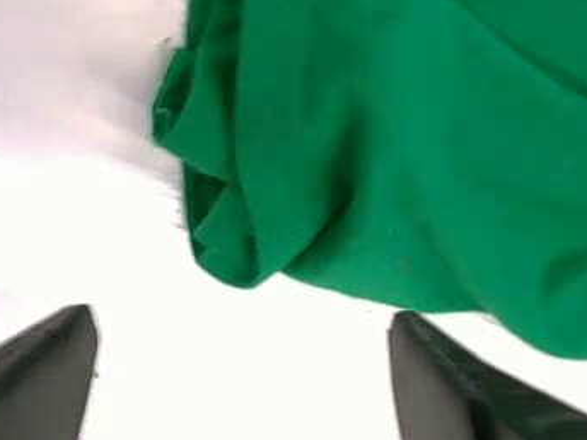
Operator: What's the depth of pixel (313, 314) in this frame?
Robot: Somewhere near 25 centimetres.
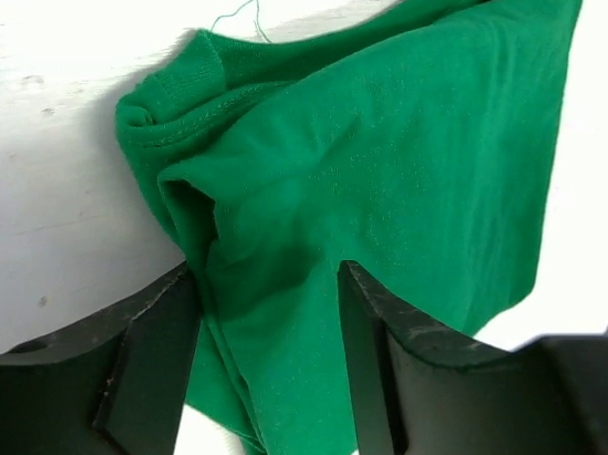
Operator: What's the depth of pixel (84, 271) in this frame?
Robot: Somewhere near 13 centimetres.
